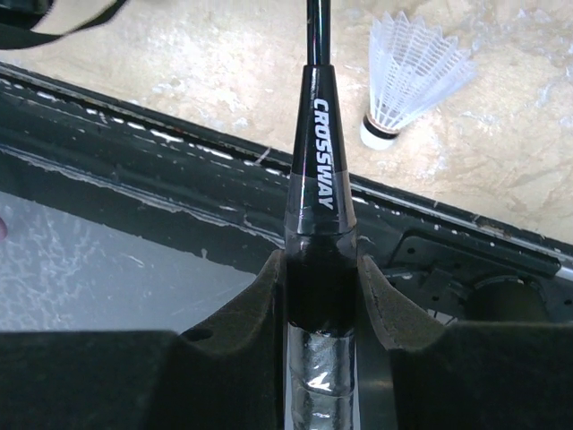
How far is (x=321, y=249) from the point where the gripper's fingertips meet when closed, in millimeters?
30

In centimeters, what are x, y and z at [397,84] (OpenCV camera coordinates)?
(7.1, -8.3, 24.3)

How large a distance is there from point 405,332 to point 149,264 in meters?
0.35

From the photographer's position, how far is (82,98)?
31.5cm

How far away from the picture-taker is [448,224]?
30.0cm

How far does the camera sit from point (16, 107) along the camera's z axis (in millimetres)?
330

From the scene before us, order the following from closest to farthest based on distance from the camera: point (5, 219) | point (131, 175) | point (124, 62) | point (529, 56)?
point (529, 56)
point (124, 62)
point (131, 175)
point (5, 219)

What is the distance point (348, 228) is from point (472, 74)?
0.18m

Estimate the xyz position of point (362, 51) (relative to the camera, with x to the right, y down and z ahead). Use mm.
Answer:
(49, -104, 245)

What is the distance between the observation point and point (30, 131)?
1.114ft

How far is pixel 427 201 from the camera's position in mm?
293

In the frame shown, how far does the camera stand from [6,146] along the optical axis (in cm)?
35.3

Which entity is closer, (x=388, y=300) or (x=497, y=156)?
(x=388, y=300)

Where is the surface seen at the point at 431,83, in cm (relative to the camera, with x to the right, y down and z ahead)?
(9.2, -8.3, 23.8)

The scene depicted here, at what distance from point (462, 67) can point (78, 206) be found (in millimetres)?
336

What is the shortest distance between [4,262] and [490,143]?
486 mm

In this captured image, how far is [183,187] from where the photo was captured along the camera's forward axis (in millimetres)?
336

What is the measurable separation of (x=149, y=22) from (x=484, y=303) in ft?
1.03

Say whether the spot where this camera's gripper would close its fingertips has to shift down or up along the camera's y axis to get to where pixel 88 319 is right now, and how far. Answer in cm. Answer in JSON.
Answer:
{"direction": "down", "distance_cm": 10.2}

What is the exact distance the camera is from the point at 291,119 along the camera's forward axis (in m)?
0.28

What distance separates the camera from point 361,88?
25.8cm

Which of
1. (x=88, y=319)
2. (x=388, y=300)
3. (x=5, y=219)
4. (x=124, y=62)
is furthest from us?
(x=88, y=319)

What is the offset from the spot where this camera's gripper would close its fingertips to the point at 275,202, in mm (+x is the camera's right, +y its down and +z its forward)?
(-23, -28, 172)

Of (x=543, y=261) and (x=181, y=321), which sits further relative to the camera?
(x=181, y=321)

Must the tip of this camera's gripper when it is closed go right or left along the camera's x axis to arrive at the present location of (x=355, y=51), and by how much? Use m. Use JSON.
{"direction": "right", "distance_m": 0.030}

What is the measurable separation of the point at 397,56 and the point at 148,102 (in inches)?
7.25

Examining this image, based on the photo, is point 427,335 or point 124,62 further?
point 124,62
